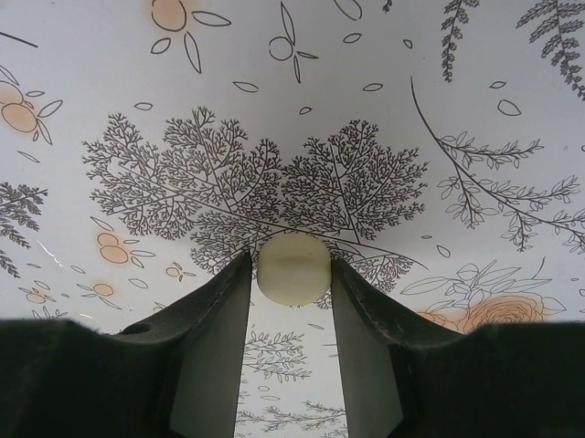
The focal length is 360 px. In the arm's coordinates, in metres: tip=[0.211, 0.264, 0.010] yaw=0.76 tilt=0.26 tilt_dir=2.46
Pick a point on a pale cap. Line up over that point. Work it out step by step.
Pale cap: at (292, 267)
Where the gripper would land: (290, 263)
Offset right in the picture ≈ 0.001 m
Offset up in the picture ≈ 0.007 m
Picture right, in the arm's axes = (cos(yaw), sin(yaw)) = (cos(0.76), sin(0.76)) = (0.725, 0.689)
Picture up, in the arm's axes = (-sin(yaw), cos(yaw)) = (-0.689, 0.725)
Move = offset right × picture right + offset up × picture up = 0.001 × (0.725, 0.689) + 0.007 × (-0.689, 0.725) = (-0.004, 0.006) m
New position = tip + move = (0.211, 0.264) + (-0.004, 0.006) = (0.207, 0.270) m
Length of the move = √((-0.004)² + 0.006²) = 0.007 m
Lined up already (within 0.02 m)? 0.007 < 0.02, so yes
